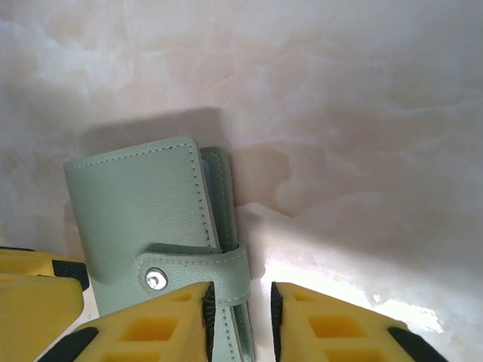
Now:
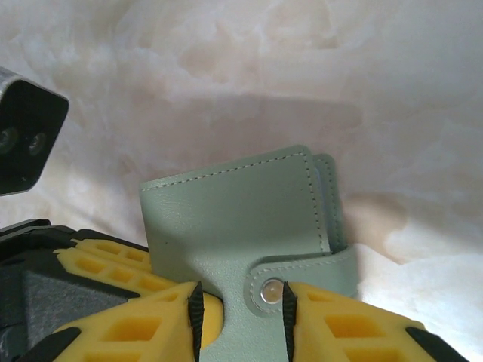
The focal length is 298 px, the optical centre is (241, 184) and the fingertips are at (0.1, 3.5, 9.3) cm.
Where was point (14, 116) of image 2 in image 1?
out of view
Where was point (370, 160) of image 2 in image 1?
[249, 109]
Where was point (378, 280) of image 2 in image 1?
[275, 238]
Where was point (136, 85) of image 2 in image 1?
[6, 65]
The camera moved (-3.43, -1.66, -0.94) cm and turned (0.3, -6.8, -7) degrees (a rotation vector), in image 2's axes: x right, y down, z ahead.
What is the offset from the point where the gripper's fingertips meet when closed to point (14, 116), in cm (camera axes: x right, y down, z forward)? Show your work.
In image 1: out of view, so can't triangulate
Depth by eye ~ 10.1 cm
Right of the camera = (x - centre x) * depth / focal length = (14 - 241) * 10.1 / 298 = -7.7 cm
Down from the camera = (y - centre y) * depth / focal length = (116 - 184) * 10.1 / 298 = -2.3 cm
From the fingertips = (right, down, depth) - fingertips = (-7.7, -2.3, 10.1) - (0.1, 3.5, 9.3) = (-7.8, -5.8, 0.8) cm
If I closed now, would that point be between the fingertips? no
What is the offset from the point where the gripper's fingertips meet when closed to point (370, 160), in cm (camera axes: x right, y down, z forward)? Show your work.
In image 1: (249, 109)
Lens distortion: small
Corrected for the turn = (249, 109) rotated by (-0.3, 6.8, 7) degrees = (294, 113)
Parallax in x = 294 - 370 = -76 px
Pixels from centre = 294 - 241 = 53 px
Depth = (focal length * move right - pixels from centre * move ahead) / parallax = (298 * (-3.43) - 53 * (-0.94)) / (-76) = (-1022.14 - (-49.82)) / (-76) = -972.32 / (-76) = 12.8 cm
Right of the camera = (x - centre x) * depth / focal length = (370 - 241) * 12.8 / 298 = 5.5 cm
Down from the camera = (y - centre y) * depth / focal length = (160 - 184) * 12.8 / 298 = -1.0 cm
From the fingertips = (right, down, depth) - fingertips = (5.5, -1.0, 12.8) - (0.1, 3.5, 9.3) = (5.4, -4.5, 3.5) cm
If I closed now, would that point be between the fingertips? no
